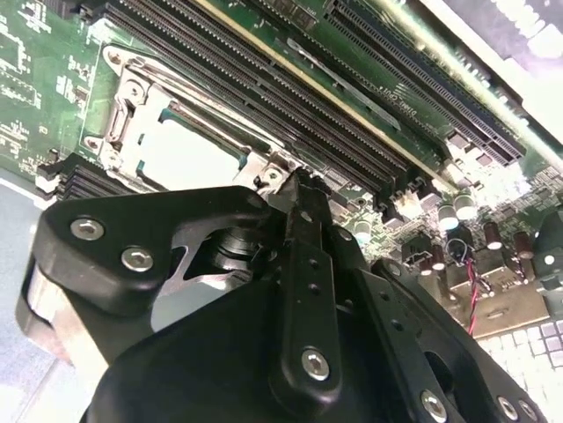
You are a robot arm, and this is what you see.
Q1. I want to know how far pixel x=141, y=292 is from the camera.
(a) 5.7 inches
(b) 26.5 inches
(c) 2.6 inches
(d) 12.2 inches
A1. c

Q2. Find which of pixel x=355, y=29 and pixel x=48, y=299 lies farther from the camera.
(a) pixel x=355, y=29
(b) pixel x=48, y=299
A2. a

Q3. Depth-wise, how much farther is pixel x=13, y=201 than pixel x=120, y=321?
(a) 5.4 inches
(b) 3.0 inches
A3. a

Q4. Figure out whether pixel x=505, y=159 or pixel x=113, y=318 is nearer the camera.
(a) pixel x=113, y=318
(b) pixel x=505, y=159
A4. a

